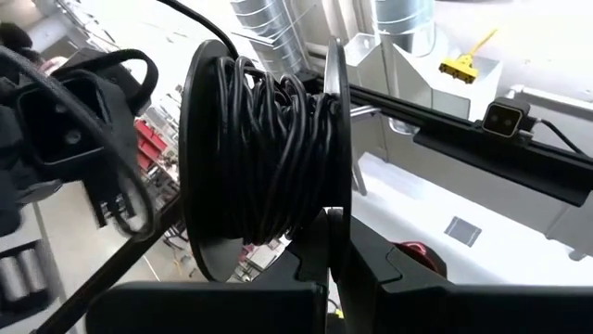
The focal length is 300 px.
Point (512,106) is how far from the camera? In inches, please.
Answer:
16.0
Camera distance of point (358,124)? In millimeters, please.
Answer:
3683
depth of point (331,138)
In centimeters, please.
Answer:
9.3
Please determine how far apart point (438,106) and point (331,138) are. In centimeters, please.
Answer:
182.1
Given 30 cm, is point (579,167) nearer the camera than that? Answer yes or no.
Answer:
no
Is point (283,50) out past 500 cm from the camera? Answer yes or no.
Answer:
no
